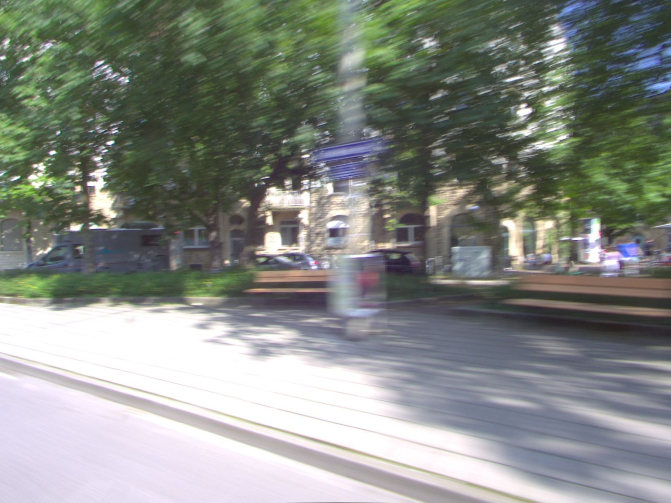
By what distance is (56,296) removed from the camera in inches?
451

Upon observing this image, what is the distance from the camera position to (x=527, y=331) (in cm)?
627

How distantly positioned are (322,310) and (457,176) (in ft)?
13.9

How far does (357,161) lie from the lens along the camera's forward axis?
5961 mm

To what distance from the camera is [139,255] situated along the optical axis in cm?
1825

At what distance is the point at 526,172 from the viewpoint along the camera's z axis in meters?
10.4

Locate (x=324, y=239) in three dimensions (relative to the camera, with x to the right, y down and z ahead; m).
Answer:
(-0.73, -0.83, 28.76)

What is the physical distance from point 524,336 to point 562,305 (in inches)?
50.5

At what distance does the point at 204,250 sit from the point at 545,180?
23520 mm

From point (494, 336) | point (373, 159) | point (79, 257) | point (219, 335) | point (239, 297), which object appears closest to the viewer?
point (373, 159)

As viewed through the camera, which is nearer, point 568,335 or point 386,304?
point 568,335

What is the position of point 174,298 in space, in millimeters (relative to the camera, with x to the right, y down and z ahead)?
(-4218, 1195, 10792)

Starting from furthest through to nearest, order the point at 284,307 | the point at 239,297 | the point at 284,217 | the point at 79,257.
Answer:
1. the point at 284,217
2. the point at 79,257
3. the point at 239,297
4. the point at 284,307

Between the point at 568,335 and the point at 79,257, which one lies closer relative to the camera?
the point at 568,335

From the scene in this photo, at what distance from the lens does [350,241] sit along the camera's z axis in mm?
6124

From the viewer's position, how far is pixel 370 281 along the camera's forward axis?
624 centimetres

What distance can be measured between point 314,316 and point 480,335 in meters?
3.28

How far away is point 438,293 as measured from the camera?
415 inches

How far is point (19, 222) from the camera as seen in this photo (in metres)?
27.0

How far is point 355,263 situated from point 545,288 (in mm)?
3147

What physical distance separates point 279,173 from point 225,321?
6598 millimetres

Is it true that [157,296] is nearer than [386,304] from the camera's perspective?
No

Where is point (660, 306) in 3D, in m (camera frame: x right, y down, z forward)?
(4.73, 0.77, 5.97)
